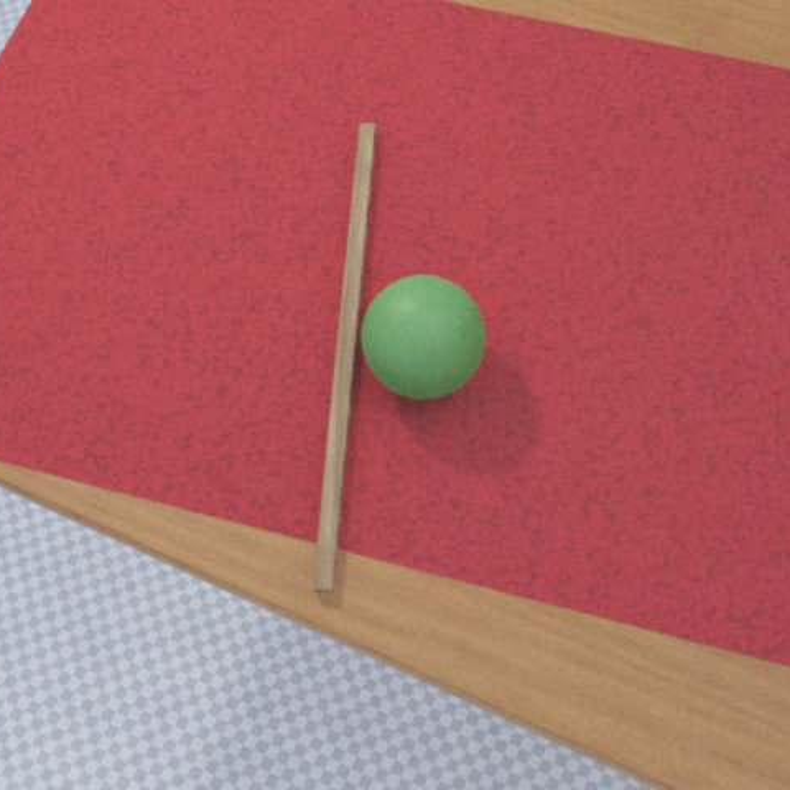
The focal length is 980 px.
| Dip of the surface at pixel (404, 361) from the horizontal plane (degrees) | 52 |
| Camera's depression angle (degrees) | 66 |
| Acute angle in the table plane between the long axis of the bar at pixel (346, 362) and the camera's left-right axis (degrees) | 86 |
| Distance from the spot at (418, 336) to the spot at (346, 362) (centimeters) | 7.1 |
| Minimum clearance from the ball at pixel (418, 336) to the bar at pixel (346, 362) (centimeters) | 1.5 |
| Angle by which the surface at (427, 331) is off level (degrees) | 23 |
